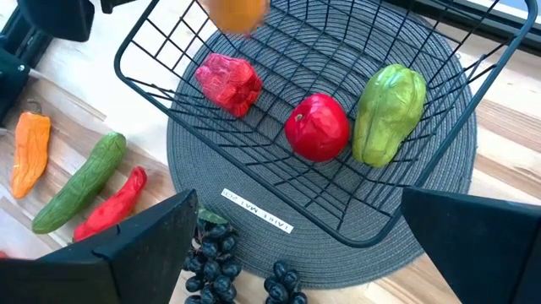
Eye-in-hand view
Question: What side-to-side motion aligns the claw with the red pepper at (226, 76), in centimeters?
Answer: 6.7 cm left.

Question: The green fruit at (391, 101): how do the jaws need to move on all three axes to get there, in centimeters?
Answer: 9.7 cm right, 1.1 cm up, 16.1 cm forward.

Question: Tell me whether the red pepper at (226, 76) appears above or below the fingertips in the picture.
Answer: Above.

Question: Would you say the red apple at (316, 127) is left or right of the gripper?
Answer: Right.

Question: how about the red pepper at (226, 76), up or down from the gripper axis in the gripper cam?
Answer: Up.

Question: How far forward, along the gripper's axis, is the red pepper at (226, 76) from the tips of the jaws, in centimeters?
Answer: 22.0 cm.

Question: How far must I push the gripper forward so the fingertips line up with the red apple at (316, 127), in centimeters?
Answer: 16.3 cm.

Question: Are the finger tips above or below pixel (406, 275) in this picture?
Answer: Above.

